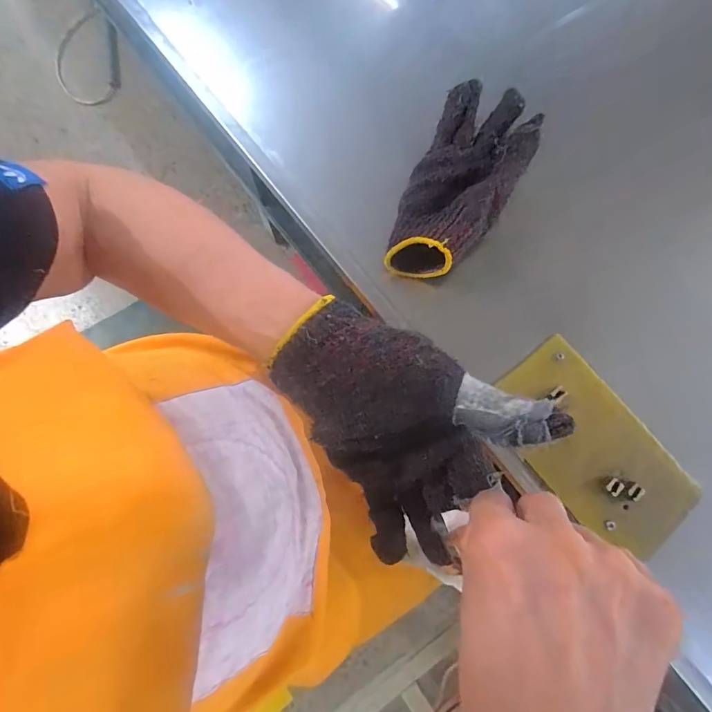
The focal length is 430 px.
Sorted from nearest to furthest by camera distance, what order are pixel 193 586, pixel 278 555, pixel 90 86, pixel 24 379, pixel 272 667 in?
pixel 24 379 < pixel 193 586 < pixel 278 555 < pixel 272 667 < pixel 90 86

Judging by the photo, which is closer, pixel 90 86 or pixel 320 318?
pixel 320 318

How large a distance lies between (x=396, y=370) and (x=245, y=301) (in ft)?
0.32

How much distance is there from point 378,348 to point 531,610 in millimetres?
117

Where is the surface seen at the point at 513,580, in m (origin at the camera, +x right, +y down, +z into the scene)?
(0.054, 0.078, 0.148)

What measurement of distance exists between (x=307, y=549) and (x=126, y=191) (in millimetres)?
315

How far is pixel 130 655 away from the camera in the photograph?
0.631ft

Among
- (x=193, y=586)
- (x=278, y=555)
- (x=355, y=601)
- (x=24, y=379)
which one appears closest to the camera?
(x=24, y=379)

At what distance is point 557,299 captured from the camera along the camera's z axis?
2.530 feet

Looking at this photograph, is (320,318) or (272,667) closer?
(320,318)

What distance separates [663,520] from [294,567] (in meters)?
0.30

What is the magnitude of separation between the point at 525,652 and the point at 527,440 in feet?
0.26

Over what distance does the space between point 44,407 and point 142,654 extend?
121mm

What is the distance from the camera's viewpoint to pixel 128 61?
1246 millimetres

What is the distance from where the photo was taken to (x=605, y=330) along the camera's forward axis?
0.77 m

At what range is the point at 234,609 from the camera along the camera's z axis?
0.988 feet

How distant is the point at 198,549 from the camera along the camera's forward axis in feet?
0.74

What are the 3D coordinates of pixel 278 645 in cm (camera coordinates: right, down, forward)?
(-6.9, 25.8, 38.1)

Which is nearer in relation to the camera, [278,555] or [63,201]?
[63,201]

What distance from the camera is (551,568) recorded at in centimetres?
14.6

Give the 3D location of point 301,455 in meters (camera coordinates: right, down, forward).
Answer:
(-0.050, 0.091, 0.389)

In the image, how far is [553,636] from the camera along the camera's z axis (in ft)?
0.45

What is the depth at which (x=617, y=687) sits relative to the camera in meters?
0.13
